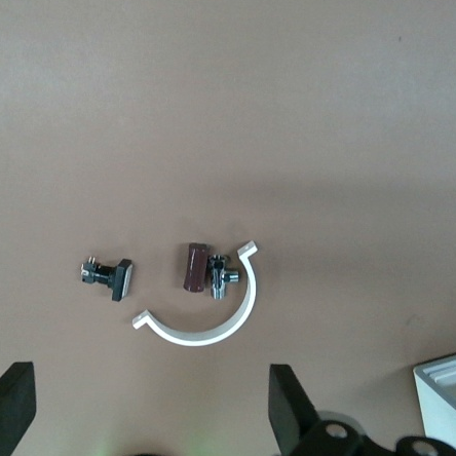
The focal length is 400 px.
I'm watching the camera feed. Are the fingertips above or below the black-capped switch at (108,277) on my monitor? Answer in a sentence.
In the photo, the fingertips are below the black-capped switch at (108,277).
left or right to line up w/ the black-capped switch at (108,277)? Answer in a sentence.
Compared with the jaws, the black-capped switch at (108,277) is off to the left.
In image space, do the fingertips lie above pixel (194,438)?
Yes.
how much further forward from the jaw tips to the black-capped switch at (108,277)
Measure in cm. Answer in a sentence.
Along the gripper's pointing direction, the black-capped switch at (108,277) lies ahead of the fingertips by 35.6 cm.
